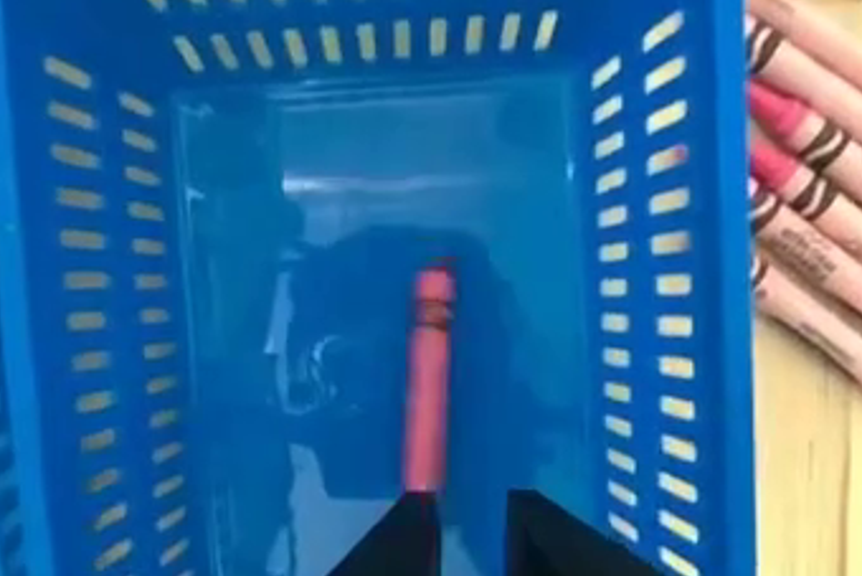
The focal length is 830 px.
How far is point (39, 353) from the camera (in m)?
0.126
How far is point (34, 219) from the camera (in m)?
0.126
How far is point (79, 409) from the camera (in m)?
0.136
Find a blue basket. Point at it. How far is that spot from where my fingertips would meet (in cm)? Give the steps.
Where the fingertips would meet: at (478, 519), depth ≈ 10.9 cm
Blue basket: at (313, 105), depth ≈ 17.3 cm
Ahead = object depth - fingertip depth = 17.3 - 10.9 = 6.4 cm
Right of the fingertips ≈ -2.8 cm
Down from the fingertips ≈ -7.6 cm
Distance = √(ahead² + right² + down²) = √(6.4² + (-2.8)² + (-7.6)²) = 10.3 cm
